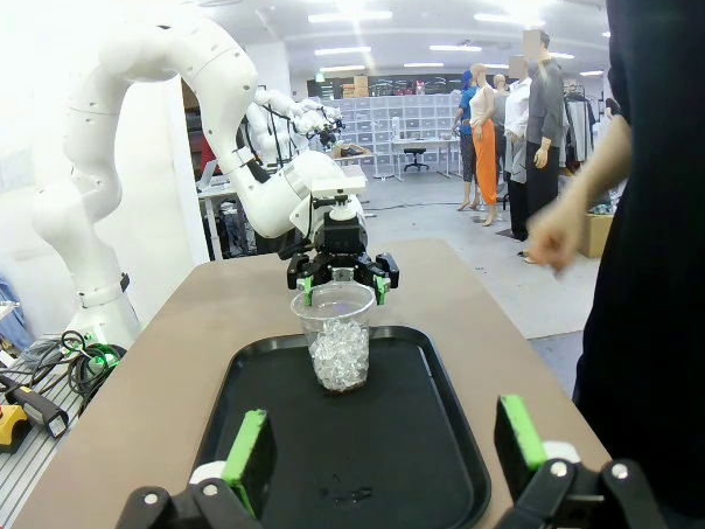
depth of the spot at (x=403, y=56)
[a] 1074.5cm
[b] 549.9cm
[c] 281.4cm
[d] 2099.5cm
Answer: [b]
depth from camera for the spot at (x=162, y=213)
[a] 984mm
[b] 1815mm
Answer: [b]
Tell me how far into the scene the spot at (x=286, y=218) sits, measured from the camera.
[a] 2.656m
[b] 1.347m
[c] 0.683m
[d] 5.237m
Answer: [c]
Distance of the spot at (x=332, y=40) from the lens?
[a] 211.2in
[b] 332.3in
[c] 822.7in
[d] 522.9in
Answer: [a]
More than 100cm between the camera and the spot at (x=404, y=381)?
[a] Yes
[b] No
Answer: [b]
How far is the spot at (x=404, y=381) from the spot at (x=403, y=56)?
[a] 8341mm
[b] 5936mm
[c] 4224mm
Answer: [b]
